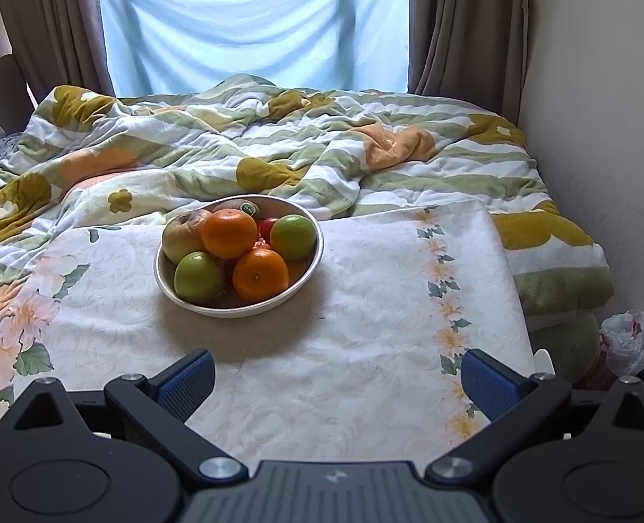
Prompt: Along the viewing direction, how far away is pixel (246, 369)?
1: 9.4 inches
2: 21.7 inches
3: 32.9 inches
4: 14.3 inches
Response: 4: 14.3 inches

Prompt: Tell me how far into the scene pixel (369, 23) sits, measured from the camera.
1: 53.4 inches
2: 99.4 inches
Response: 1: 53.4 inches

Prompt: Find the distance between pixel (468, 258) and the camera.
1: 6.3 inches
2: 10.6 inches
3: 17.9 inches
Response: 3: 17.9 inches

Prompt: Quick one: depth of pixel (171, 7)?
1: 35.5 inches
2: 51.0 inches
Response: 2: 51.0 inches

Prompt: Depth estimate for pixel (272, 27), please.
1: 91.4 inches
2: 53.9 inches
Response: 2: 53.9 inches

